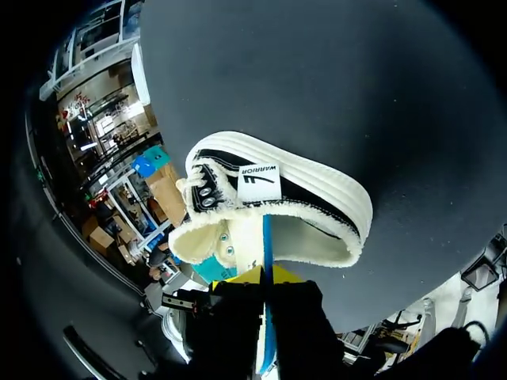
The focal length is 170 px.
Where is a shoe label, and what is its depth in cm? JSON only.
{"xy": [259, 180], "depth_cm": 13.3}
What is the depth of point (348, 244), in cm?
10.9
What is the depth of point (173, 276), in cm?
319.3
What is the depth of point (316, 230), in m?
0.17
